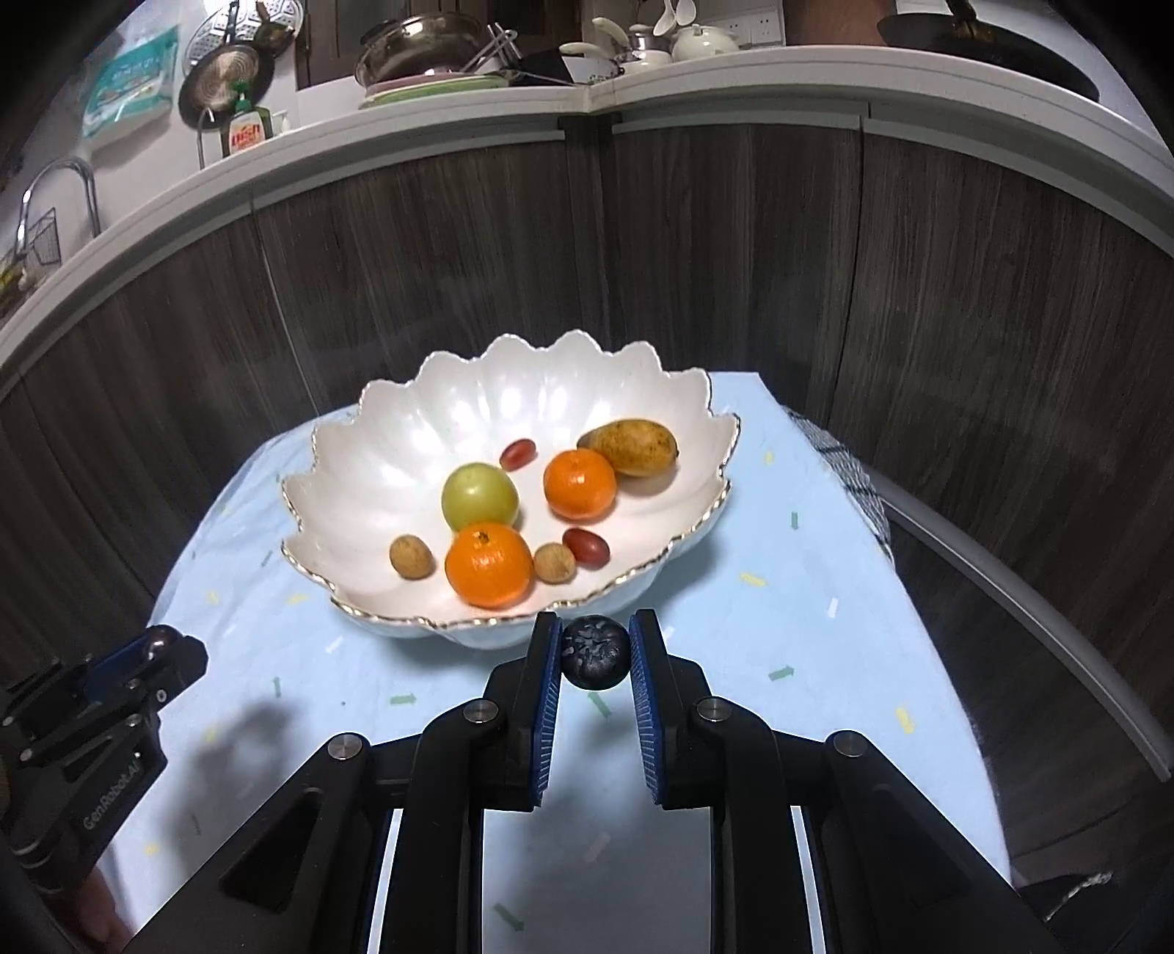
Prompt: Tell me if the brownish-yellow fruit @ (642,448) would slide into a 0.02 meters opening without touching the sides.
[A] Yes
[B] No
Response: [B] No

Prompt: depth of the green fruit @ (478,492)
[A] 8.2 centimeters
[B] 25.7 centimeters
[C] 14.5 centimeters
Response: [B] 25.7 centimeters

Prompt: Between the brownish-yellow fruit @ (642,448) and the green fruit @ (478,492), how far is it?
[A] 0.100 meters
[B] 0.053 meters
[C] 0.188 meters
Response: [A] 0.100 meters

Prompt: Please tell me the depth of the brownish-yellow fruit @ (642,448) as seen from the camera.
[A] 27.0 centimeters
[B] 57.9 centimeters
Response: [A] 27.0 centimeters

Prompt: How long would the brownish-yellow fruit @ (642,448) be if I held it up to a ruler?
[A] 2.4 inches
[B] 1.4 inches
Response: [A] 2.4 inches

